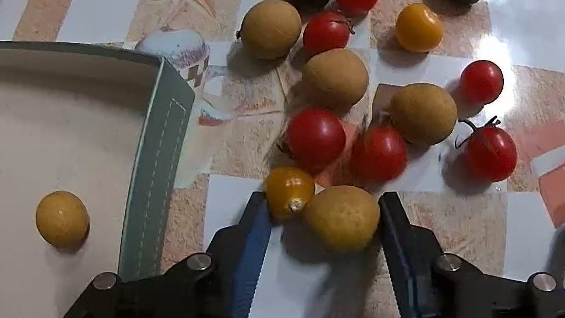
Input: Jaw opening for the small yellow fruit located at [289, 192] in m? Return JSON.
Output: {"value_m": 0.019}
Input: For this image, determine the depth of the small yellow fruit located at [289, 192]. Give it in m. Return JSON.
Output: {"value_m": 0.117}
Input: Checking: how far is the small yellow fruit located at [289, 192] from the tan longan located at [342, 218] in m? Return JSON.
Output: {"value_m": 0.023}
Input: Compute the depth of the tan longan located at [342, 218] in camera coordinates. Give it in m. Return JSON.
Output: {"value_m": 0.104}
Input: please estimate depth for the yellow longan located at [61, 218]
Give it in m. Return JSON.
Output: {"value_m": 0.100}
